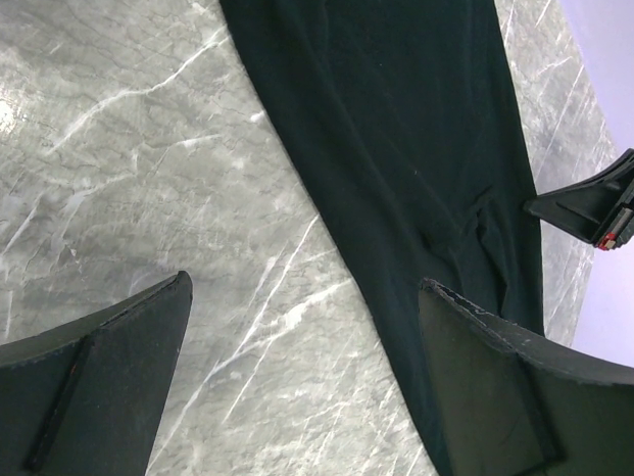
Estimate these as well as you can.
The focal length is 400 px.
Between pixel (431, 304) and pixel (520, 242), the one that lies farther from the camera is pixel (520, 242).
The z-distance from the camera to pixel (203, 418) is 239 mm.
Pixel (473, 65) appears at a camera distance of 365 mm.
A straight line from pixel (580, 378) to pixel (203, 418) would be 226 mm long.
